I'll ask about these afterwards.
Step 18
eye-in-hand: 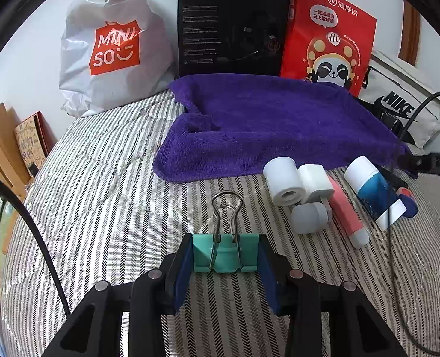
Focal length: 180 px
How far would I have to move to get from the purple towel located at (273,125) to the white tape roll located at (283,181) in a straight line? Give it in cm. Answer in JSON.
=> {"value_cm": 11.8}
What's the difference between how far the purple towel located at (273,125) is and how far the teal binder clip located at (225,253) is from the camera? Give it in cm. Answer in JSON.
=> {"value_cm": 12.2}
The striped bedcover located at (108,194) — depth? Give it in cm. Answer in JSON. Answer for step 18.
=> {"value_cm": 15.3}
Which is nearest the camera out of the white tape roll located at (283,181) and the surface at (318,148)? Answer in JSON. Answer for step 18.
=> {"value": "white tape roll located at (283,181)"}
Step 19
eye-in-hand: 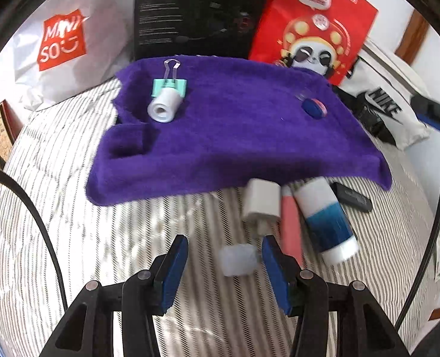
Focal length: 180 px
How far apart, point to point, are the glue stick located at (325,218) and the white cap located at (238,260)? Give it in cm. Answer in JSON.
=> {"value_cm": 8.0}
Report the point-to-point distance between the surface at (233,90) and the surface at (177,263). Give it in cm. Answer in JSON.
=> {"value_cm": 24.3}
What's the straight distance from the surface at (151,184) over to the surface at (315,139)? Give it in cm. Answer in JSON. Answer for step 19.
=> {"value_cm": 21.2}
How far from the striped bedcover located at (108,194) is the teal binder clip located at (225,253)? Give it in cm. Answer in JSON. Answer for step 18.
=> {"value_cm": 12.4}
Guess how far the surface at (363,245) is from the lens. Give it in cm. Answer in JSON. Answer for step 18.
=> {"value_cm": 10.7}
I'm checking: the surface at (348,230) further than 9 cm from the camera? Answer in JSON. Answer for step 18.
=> {"value": true}
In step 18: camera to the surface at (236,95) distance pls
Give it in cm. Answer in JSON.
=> {"value_cm": 29.0}
